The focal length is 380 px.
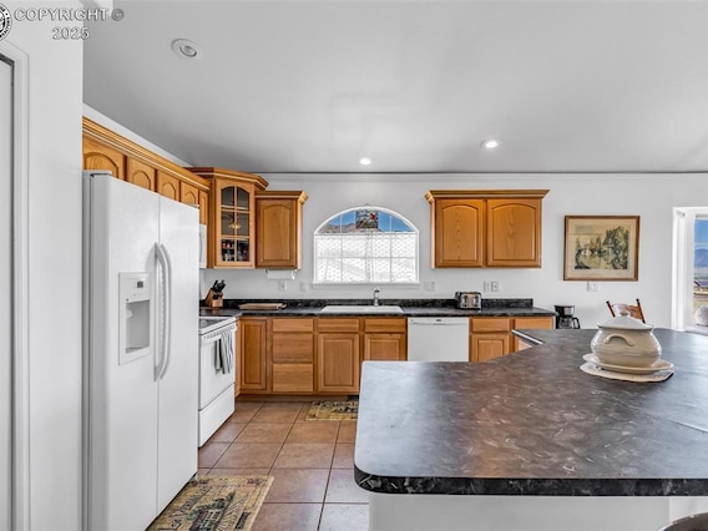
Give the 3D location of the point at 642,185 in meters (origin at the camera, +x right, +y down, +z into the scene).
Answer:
(3.29, -0.92, 4.23)

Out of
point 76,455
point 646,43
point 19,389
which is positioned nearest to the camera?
point 19,389

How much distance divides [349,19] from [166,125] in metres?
1.95

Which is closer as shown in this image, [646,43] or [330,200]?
[646,43]

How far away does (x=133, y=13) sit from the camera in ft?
7.68

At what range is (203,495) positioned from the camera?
2.25m

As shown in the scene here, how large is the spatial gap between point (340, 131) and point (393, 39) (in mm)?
1147

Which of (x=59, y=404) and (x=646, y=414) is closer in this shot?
(x=646, y=414)

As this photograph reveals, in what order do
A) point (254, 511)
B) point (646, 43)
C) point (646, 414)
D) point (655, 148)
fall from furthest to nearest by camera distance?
point (655, 148) → point (646, 43) → point (254, 511) → point (646, 414)

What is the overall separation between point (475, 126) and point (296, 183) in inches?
81.2

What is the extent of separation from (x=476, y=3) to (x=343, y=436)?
3122mm

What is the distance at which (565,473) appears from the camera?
0.71 m

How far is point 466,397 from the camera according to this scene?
1149 mm

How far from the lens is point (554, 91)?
2.97 m

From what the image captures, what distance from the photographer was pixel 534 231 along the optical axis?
4.02m

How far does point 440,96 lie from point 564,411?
2684mm

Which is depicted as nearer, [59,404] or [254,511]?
[59,404]

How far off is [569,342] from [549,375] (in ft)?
2.40

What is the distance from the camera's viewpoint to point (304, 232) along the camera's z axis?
442 cm

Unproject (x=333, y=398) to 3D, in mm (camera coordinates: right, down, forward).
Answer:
(-201, 1329, 3830)

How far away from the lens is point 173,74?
2817 millimetres

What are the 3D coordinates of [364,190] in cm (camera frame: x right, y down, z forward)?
(13, -88, 442)

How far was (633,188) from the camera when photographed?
4238 mm
